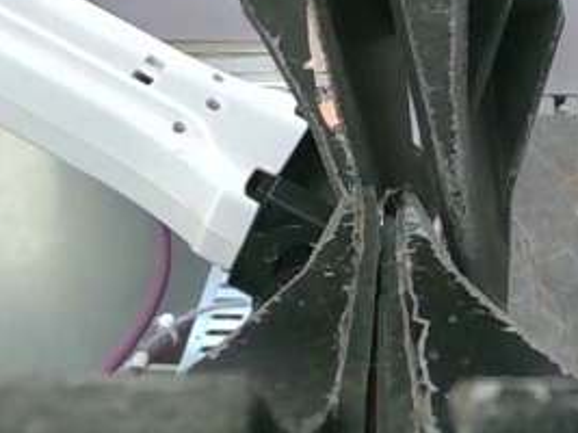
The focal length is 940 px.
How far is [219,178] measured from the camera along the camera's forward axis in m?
0.363

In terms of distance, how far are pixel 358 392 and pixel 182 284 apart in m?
0.470

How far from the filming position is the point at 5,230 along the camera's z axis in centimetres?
59.4

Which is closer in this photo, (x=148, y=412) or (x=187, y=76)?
(x=148, y=412)

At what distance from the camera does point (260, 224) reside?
0.362 meters

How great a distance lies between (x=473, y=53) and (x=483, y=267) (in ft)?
0.132

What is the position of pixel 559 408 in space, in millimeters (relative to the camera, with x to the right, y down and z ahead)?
(10, 7, 33)

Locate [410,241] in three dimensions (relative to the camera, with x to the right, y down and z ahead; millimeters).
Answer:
(15, 3, 118)

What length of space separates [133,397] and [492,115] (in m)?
0.159

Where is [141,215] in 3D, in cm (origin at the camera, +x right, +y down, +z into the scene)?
(-8.8, -0.2, 58.7)

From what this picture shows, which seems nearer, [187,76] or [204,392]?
[204,392]

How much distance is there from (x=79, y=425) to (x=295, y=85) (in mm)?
138

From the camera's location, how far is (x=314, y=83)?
0.165 metres

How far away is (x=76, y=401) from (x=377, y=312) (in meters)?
0.065

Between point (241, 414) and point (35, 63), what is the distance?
0.355m

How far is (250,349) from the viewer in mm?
86

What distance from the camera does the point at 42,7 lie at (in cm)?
38.6

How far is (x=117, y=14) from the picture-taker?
0.732 m

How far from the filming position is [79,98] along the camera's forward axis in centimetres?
37.0

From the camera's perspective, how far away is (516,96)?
0.190m
